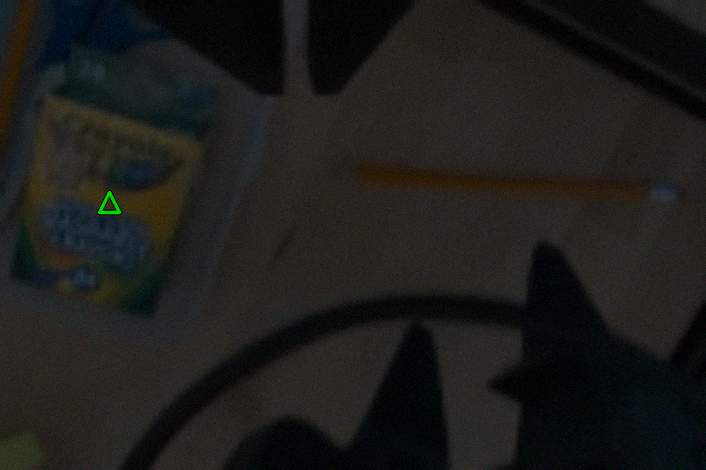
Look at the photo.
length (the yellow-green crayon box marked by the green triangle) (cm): 12
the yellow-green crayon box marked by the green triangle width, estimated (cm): 7
